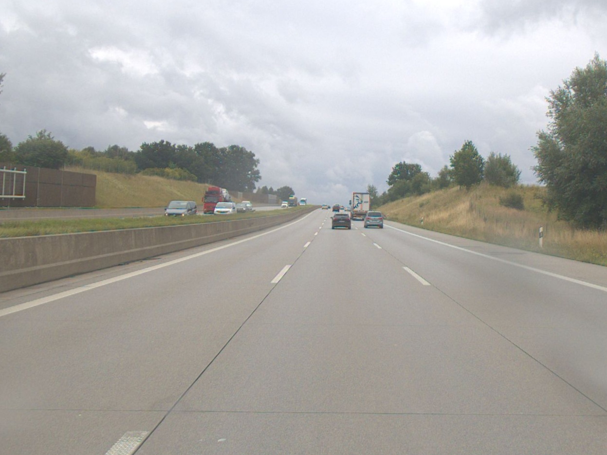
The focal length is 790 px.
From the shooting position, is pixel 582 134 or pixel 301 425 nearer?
pixel 301 425

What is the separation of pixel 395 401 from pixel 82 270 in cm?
1482

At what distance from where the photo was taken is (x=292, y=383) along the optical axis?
286 inches

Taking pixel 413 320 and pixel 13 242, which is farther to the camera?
pixel 13 242

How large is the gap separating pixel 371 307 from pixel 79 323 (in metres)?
4.73

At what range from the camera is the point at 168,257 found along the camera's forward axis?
2683cm

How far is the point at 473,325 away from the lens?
36.5 feet

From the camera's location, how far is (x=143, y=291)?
15543 mm

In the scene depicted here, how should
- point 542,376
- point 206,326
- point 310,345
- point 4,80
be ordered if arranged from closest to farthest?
point 542,376
point 310,345
point 206,326
point 4,80

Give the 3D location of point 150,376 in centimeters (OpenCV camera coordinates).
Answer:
(-142, 133, 748)

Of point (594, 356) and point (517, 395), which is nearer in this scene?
point (517, 395)

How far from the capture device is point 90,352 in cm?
873

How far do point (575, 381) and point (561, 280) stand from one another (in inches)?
485

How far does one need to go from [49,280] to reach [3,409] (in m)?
11.9

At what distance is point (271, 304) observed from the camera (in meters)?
13.5

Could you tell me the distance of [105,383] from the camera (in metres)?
7.28

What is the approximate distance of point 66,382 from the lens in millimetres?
7246

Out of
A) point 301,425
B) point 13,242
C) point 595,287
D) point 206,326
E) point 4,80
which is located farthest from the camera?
point 4,80

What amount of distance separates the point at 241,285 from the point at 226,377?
9511 mm

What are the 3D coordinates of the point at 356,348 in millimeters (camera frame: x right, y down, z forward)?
(623, 1348, 9171)

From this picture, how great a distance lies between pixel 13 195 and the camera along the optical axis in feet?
215

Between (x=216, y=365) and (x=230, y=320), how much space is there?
3233 mm

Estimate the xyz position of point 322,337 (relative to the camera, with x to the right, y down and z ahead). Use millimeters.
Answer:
(240, 1317, 9865)
